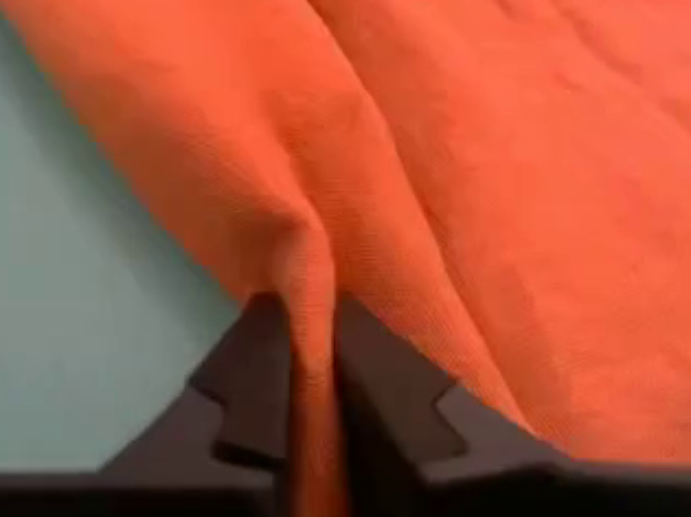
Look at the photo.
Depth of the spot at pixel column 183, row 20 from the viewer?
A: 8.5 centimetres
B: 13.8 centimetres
B
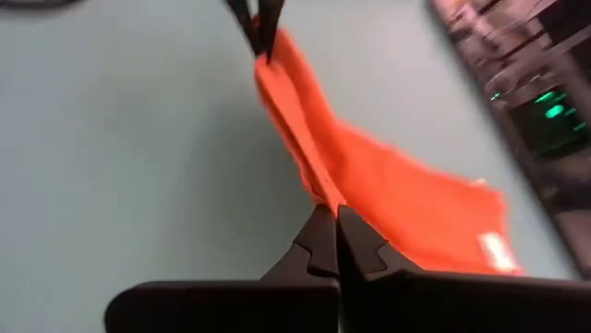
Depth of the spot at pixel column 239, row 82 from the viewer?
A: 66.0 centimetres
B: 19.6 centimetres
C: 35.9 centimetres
C
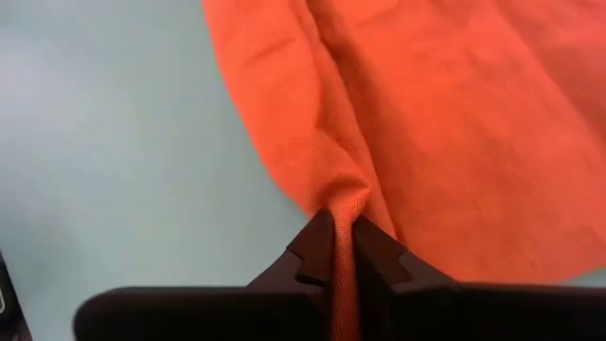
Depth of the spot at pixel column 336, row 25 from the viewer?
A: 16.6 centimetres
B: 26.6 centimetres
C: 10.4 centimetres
A
